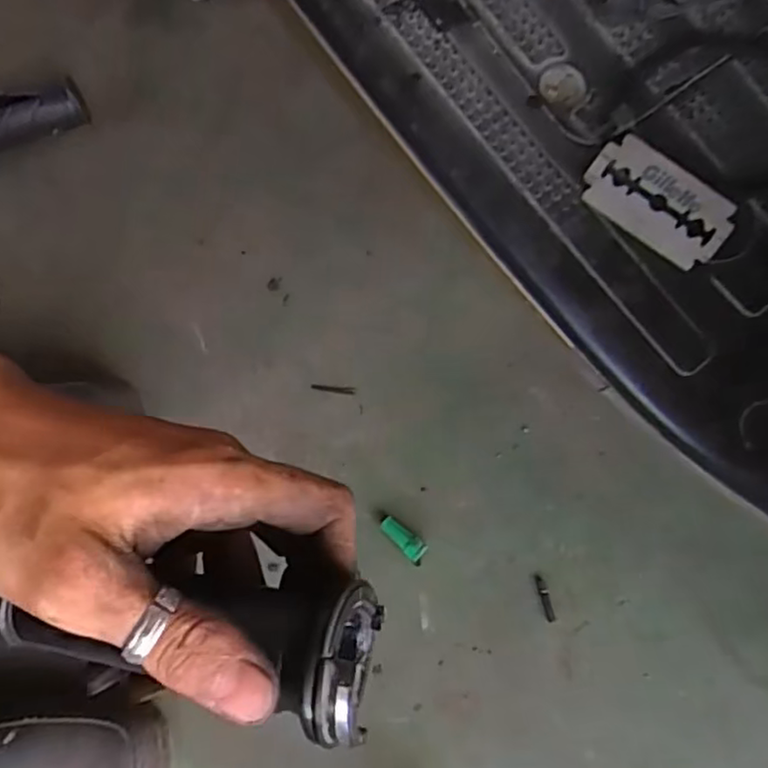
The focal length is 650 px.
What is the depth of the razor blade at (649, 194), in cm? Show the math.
Endpoints: (595, 159), (721, 246)
True size ≈ 4.4 cm
Apparent size = √((721 − 595)² + (246 − 159)²) = 153 px
Distance from the camera = focal length × true size ÷ apparent size = 650 × 4.4 ÷ 153 = 18.7 cm
